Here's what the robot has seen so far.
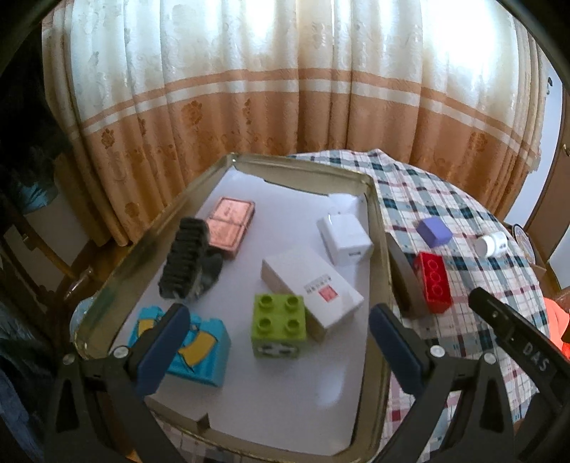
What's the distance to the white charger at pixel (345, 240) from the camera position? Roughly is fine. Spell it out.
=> nineteen centimetres
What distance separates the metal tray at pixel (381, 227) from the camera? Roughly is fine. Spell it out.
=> eighteen centimetres
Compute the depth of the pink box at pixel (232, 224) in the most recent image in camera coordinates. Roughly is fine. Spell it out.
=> twenty-one centimetres
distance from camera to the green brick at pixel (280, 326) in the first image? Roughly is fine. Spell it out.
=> twelve centimetres
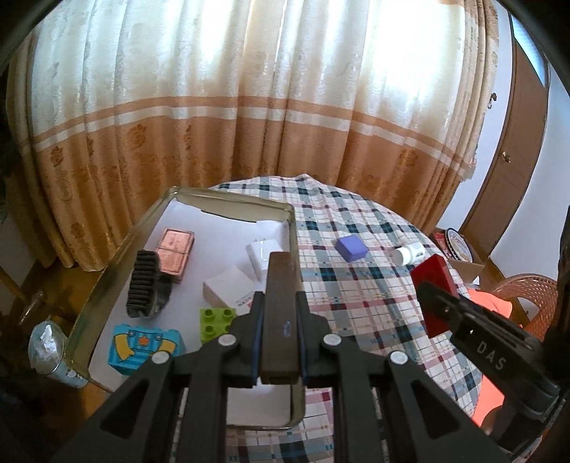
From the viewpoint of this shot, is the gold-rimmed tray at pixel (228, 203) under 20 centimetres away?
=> no
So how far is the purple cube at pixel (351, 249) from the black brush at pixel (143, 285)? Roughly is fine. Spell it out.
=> twenty-seven centimetres
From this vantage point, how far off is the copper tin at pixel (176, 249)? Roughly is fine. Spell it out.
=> twenty-four centimetres
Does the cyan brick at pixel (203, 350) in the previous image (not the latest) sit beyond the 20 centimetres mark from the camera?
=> no
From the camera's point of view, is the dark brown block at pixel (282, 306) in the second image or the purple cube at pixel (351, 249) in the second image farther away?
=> the purple cube
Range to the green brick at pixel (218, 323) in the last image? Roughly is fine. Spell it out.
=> sixteen centimetres
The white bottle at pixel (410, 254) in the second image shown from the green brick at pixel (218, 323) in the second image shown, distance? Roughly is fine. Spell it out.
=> thirty-one centimetres
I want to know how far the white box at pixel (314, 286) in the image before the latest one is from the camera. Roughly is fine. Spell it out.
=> fifteen centimetres
